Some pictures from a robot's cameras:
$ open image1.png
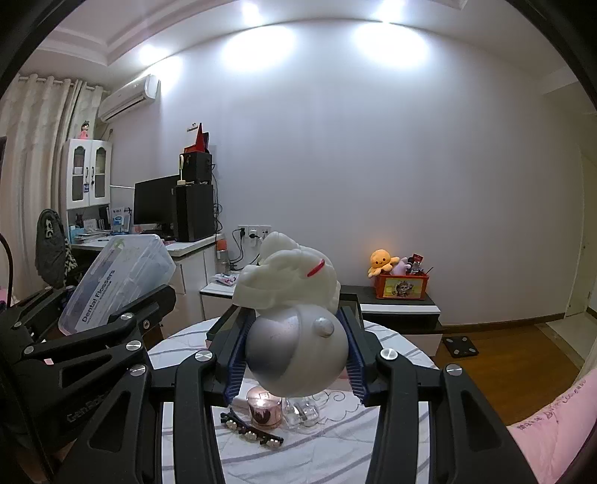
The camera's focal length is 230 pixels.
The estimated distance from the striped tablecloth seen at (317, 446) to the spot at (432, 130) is 171 centimetres.
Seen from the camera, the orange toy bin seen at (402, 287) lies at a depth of 126 centimetres.
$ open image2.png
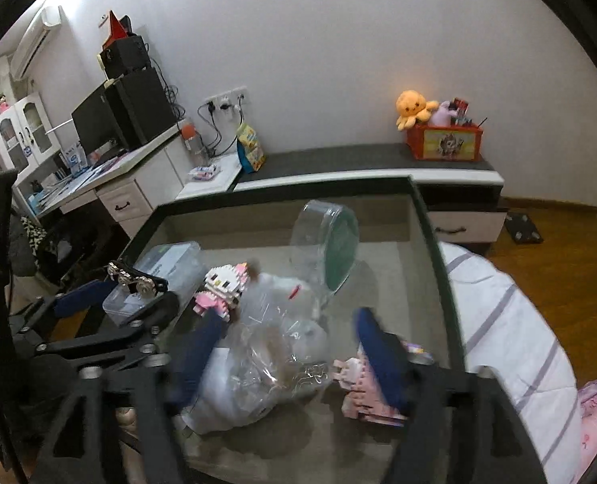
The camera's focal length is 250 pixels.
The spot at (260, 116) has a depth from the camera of 107 centimetres.
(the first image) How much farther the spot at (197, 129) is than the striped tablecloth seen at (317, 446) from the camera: 102 centimetres.
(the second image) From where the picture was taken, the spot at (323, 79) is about 91 centimetres away.
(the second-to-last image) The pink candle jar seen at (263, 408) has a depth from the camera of 23 centimetres.
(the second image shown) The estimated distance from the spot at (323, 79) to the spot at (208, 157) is 73 centimetres.
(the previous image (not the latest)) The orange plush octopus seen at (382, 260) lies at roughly 129 centimetres from the camera.
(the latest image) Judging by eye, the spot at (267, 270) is 22 centimetres from the camera.
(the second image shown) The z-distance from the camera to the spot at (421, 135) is 83 centimetres.
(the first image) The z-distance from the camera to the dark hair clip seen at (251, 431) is 22 centimetres.
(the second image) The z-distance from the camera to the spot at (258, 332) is 12 centimetres.
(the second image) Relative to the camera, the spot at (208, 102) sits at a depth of 103 centimetres.
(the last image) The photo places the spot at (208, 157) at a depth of 123 centimetres.
